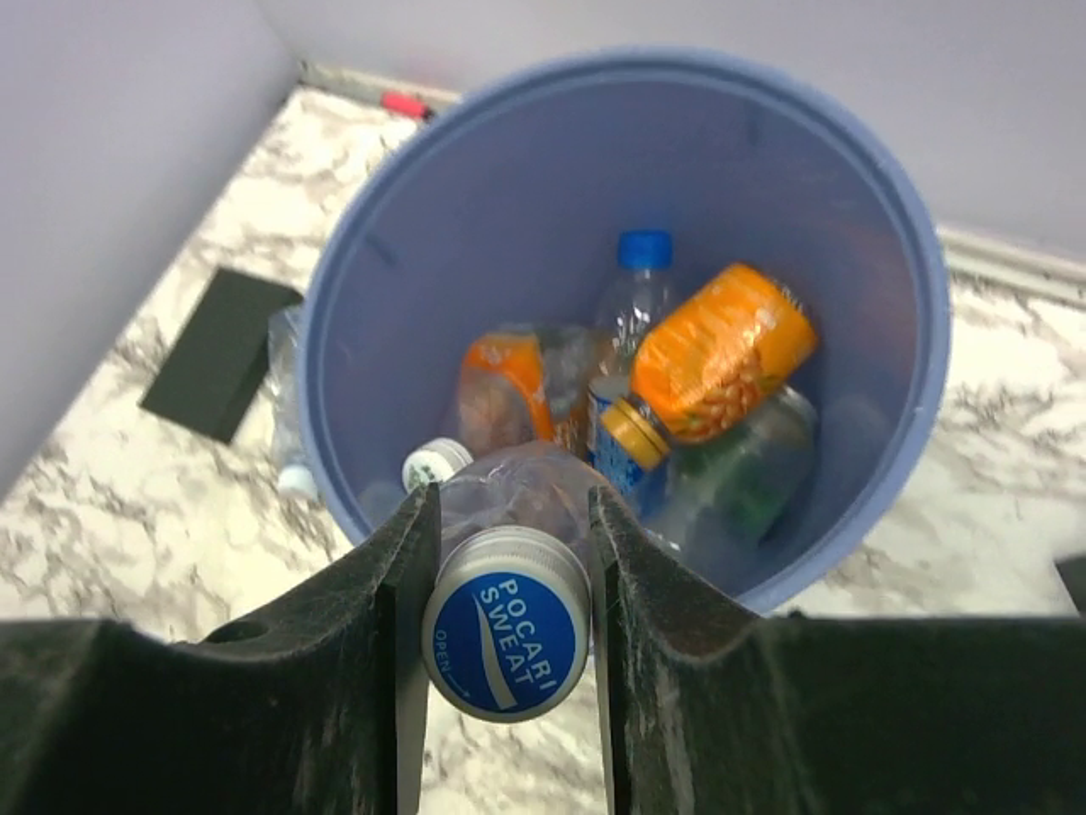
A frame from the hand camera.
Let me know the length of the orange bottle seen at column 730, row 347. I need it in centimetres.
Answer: 11.2 centimetres.
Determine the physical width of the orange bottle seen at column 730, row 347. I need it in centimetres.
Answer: That'd be about 6.1 centimetres.
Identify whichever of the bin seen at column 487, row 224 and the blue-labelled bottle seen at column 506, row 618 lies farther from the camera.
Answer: The bin, I'd say.
